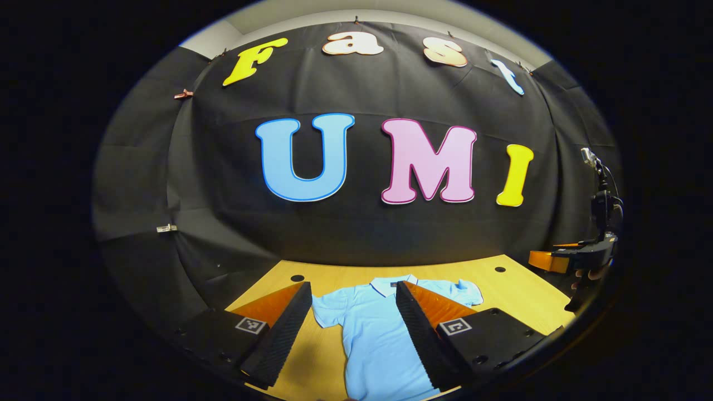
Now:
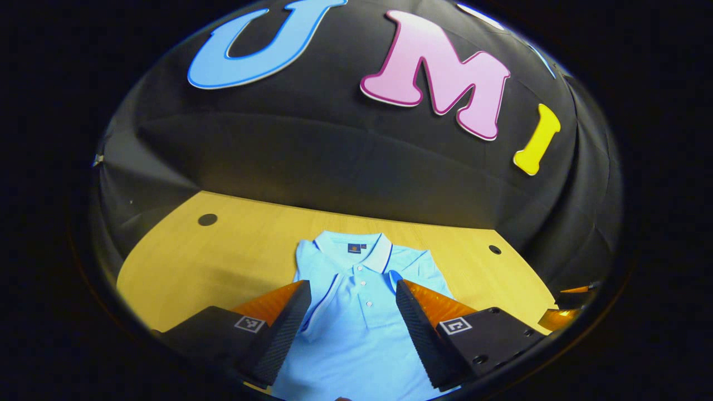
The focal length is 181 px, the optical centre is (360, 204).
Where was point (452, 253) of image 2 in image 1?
[459, 279]
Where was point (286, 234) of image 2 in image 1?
[351, 282]
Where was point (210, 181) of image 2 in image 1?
[287, 253]
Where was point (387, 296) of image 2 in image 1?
hidden
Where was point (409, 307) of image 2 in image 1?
on the gripper
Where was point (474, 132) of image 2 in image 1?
[456, 201]
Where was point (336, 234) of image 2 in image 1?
[382, 278]
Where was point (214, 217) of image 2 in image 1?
[301, 276]
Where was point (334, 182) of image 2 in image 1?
[377, 249]
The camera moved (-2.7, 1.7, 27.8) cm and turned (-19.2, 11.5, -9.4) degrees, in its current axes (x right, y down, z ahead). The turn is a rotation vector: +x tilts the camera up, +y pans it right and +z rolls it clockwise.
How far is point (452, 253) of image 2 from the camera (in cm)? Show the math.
Match in image 1: (459, 279)
Lens distortion: too large to triangulate
Depth: about 39.5 cm
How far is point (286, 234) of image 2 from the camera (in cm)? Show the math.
Match in image 1: (351, 282)
Lens distortion: too large to triangulate
Depth: about 36.2 cm
